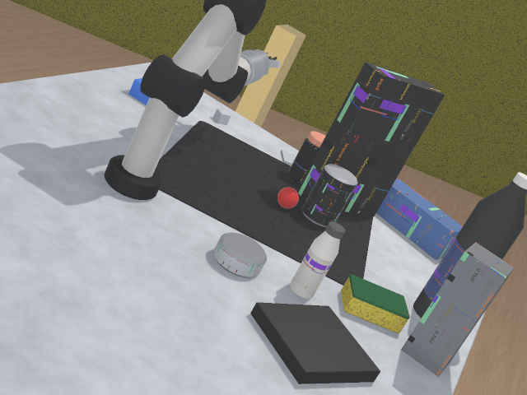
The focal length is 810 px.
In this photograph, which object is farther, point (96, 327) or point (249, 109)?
point (249, 109)

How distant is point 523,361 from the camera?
347.9 cm

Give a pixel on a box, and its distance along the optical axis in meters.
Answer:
(314, 344), 1.191 meters

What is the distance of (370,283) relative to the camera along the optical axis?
141.6cm

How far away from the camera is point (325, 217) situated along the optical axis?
1.619 m

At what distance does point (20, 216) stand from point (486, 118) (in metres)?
4.346

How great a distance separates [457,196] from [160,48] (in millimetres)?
2056

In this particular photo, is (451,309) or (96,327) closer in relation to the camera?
(96,327)

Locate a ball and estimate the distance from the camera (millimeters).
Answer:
(287,197), 1603 millimeters

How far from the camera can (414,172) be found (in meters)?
5.179

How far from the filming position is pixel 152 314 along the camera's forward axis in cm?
111.7

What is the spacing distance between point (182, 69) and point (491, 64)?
3997mm

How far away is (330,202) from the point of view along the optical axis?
5.265 feet

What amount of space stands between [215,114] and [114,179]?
573 millimetres

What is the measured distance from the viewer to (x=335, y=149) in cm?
165.2

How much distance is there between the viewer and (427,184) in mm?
5076

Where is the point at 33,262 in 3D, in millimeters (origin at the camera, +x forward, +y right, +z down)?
(1099, -311, 87)

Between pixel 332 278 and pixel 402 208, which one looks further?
pixel 402 208

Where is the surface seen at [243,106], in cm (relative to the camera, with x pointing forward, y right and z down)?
(364.2, -9.0, -40.7)
